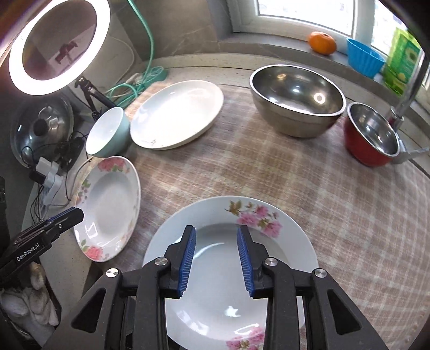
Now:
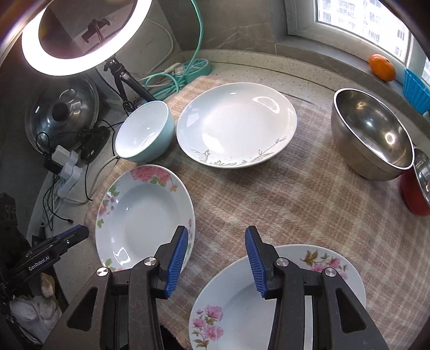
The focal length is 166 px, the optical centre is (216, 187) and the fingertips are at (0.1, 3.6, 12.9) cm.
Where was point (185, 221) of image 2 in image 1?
[135, 194]
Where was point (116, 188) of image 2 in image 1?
[88, 181]
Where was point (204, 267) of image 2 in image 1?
[154, 232]
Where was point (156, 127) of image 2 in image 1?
[115, 127]
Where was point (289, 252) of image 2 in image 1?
[214, 205]
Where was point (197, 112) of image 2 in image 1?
[147, 111]
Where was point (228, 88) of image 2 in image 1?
[171, 88]
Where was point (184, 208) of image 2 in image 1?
[135, 185]
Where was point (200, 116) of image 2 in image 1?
[149, 115]
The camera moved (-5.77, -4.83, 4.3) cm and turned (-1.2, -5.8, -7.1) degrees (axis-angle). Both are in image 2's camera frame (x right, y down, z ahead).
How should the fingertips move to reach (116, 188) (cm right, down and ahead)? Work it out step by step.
Match in image 1: (88, 181)
Lens distortion: too large to triangulate
Estimated depth ≈ 23.2 cm
Right of the camera ≈ -15.9 cm
Down from the camera ≈ 0.2 cm
From the fingertips = (right, down, depth) − fingertips = (-15.9, 0.2, 23.2) − (0.1, 3.6, 12.9) = (-16.0, -3.4, 10.3) cm
Between the fingers? no
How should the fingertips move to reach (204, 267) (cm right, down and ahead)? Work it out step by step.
Match in image 1: (154, 232)
Lens distortion: too large to triangulate
Estimated depth ≈ 18.5 cm
Right of the camera ≈ -1.4 cm
Down from the camera ≈ 9.8 cm
From the fingertips = (right, down, depth) − fingertips = (-1.4, 9.8, 18.5) − (0.1, 3.6, 12.9) = (-1.5, 6.2, 5.6) cm
Between the fingers? no
